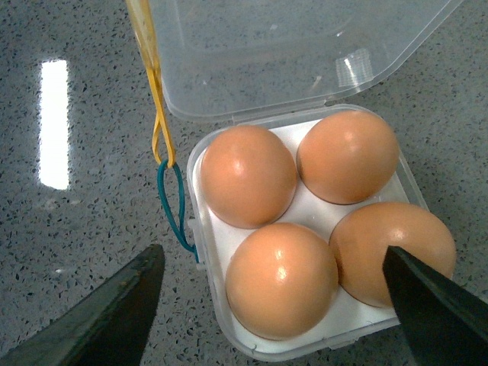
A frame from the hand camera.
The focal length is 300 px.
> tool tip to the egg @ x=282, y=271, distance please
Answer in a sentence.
Right now, the egg @ x=282, y=271 is 0.8 cm from the gripper tips.
